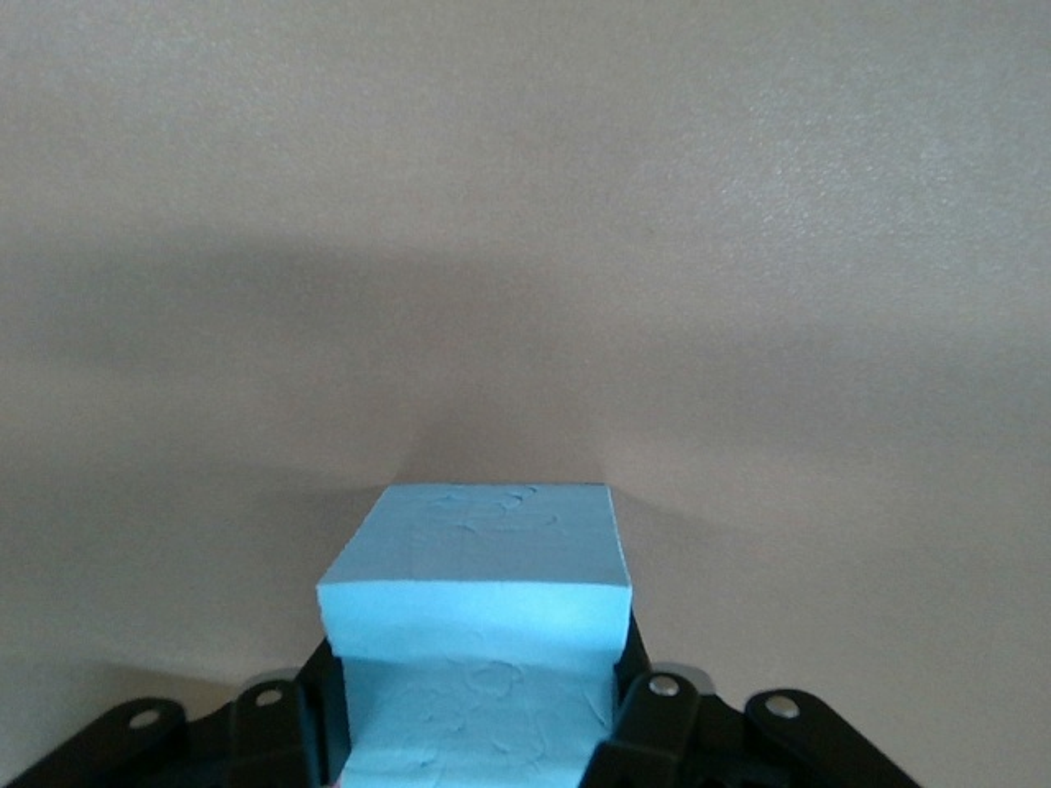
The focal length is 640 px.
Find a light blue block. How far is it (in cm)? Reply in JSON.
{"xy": [477, 600], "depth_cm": 11.6}
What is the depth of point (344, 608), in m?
0.117
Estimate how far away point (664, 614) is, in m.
0.185
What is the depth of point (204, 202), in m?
0.159
